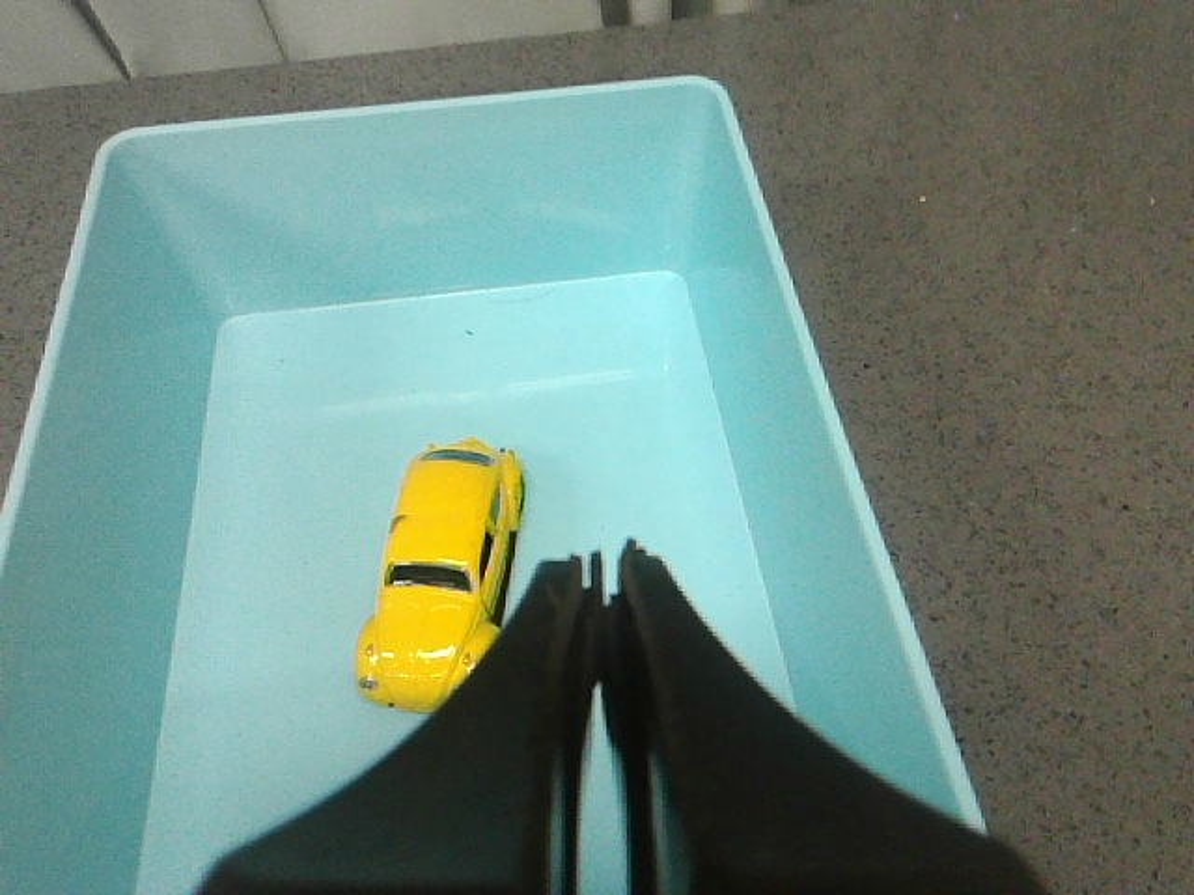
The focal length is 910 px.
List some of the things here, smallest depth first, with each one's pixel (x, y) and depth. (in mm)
1. yellow toy car: [448, 550], 314 mm
2. light blue plastic bin: [258, 325], 425 mm

